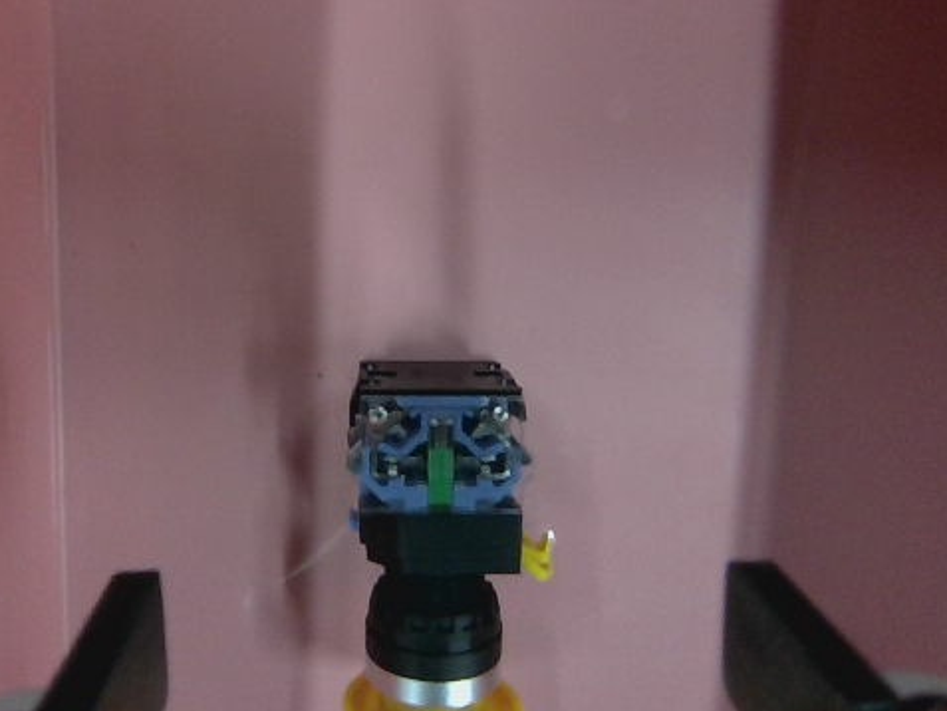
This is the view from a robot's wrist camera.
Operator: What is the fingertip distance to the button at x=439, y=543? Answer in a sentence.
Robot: The button at x=439, y=543 sits 2.2 cm from the gripper's fingertips.
